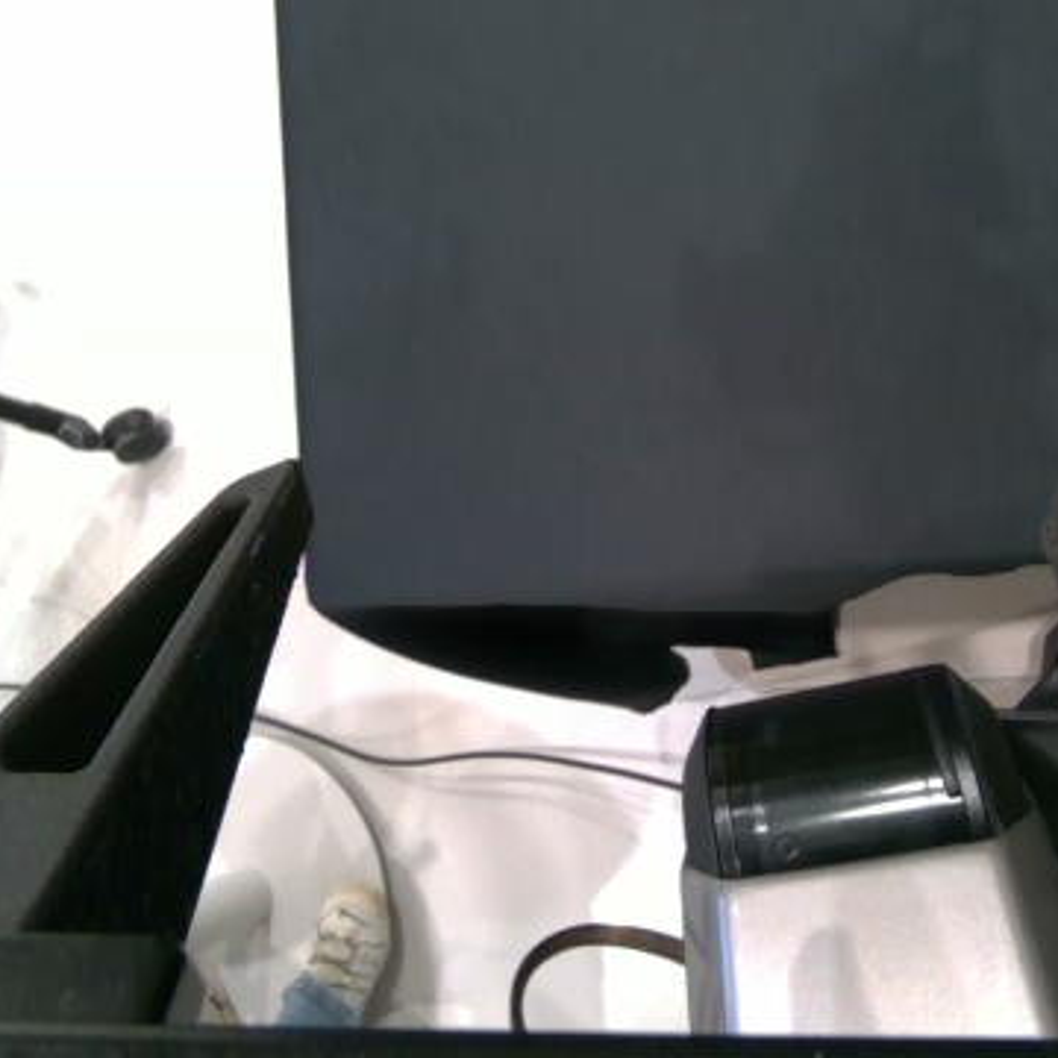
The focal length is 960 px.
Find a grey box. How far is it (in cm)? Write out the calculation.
Location: (865, 880)
Endpoints: (686, 848), (1056, 852)
Size in the image = √((1056 − 686)² + (852 − 848)²) = 370 px
True size ≈ 9.1 cm
Depth = focal length × true size / size in the image = 960 × 9.1 / 370 = 23.6 cm
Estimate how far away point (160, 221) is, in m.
1.473
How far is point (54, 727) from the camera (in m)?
0.083
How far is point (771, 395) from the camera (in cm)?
37.6
